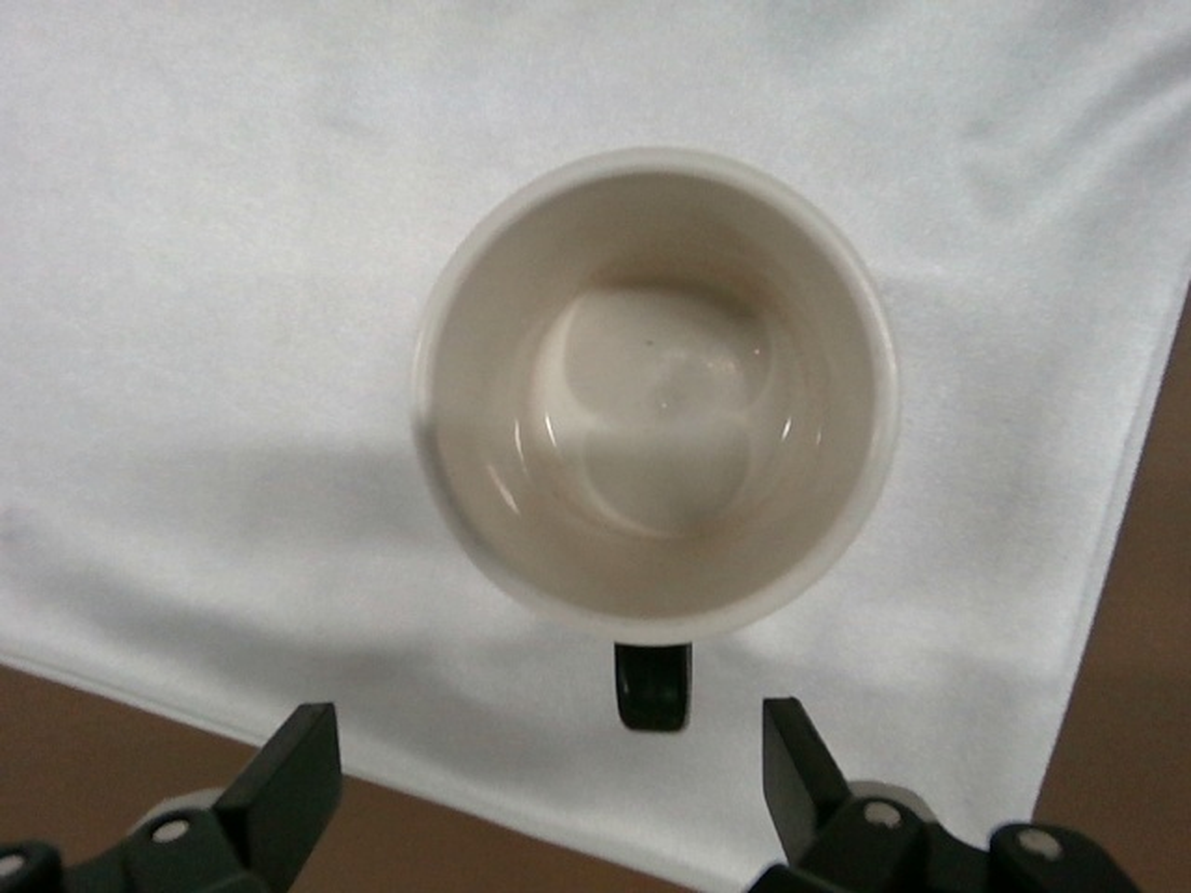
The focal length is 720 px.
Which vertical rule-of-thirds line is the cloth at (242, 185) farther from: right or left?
right
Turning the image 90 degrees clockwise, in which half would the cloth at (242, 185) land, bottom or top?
top
